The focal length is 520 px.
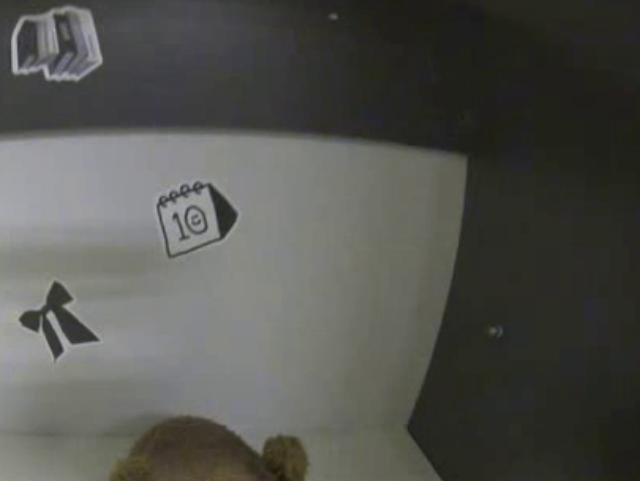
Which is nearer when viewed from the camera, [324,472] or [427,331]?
[324,472]

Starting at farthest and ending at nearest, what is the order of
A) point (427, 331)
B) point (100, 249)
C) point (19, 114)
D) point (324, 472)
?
1. point (427, 331)
2. point (324, 472)
3. point (100, 249)
4. point (19, 114)

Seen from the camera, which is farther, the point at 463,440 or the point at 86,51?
the point at 463,440

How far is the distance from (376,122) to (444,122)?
4.8cm

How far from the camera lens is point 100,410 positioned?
10.77 inches

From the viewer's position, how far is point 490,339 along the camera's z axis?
0.928 feet

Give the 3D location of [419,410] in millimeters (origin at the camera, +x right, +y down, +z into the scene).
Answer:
(79, 124, 342)

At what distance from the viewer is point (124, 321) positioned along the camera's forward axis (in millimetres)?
267

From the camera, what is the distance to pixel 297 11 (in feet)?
0.87

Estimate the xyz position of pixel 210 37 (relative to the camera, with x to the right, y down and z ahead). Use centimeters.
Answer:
(-4.4, -12.4, 25.3)

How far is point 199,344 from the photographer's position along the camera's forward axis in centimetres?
28.7

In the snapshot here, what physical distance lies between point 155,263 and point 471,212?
0.641ft

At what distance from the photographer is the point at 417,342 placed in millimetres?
336

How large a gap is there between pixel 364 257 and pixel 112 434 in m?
0.20

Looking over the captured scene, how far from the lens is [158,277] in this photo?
26.9 centimetres

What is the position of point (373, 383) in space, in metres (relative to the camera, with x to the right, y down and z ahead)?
(0.041, 0.103, 0.334)

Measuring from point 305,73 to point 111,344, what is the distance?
0.21 meters

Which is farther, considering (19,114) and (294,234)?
(294,234)

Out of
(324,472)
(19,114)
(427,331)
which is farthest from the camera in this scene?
(427,331)

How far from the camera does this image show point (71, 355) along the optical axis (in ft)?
0.85

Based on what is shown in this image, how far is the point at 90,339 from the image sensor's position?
10.32 inches

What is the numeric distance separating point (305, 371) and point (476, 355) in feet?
0.36

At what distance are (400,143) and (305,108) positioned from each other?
0.201 ft
